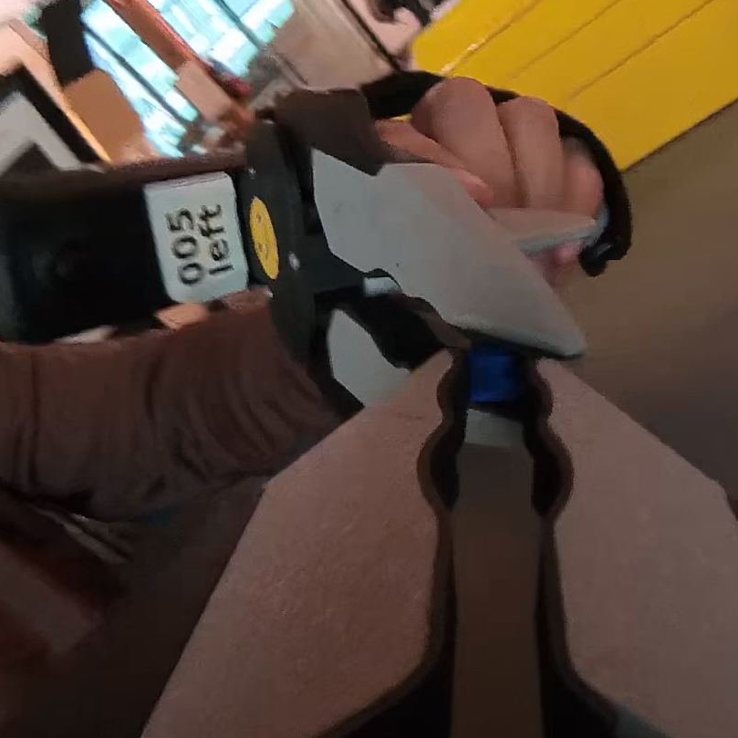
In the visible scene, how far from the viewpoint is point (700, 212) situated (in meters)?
0.318

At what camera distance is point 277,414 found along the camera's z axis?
18.12 inches

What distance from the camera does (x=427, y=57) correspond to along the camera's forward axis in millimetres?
587

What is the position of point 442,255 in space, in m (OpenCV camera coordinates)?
(0.017, -0.022, 0.152)

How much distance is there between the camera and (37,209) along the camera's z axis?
0.722 feet

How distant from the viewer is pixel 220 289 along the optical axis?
0.264 metres

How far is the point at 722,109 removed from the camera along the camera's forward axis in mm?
371

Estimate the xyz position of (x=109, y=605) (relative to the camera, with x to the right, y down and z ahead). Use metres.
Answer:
(-0.152, 0.148, 0.474)

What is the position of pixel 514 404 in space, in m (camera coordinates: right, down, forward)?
(0.030, 0.008, 0.142)

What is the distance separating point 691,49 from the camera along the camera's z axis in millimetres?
354

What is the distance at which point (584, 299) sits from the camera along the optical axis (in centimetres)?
34.1

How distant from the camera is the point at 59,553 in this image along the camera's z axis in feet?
1.584
